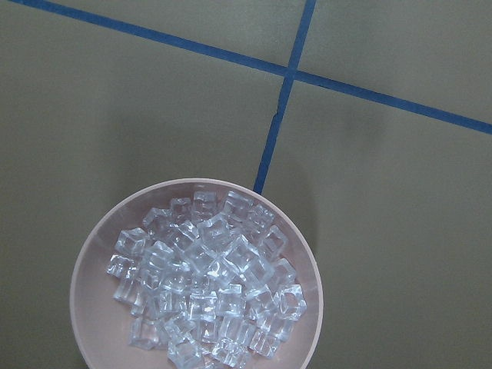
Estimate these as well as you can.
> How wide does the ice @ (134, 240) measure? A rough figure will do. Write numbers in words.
one inch
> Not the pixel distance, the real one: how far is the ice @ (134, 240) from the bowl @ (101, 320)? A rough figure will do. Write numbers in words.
three inches
